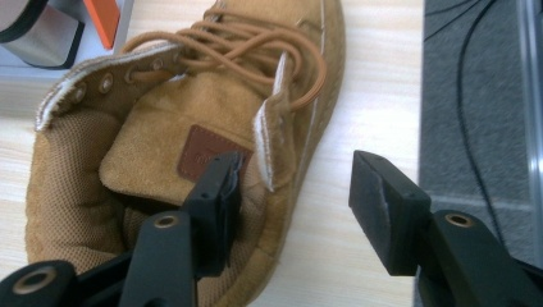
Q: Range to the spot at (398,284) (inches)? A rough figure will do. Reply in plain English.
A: It's 8 in away.
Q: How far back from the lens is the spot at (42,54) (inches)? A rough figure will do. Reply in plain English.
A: 10 in, roughly.
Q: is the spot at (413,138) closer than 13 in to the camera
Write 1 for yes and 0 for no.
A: 1
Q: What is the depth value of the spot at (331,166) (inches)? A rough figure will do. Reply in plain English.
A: Roughly 9 in from the viewpoint.
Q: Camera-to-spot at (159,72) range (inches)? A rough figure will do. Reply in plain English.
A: 6 in or so.
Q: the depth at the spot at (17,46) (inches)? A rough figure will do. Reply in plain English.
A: Its depth is about 9 in.
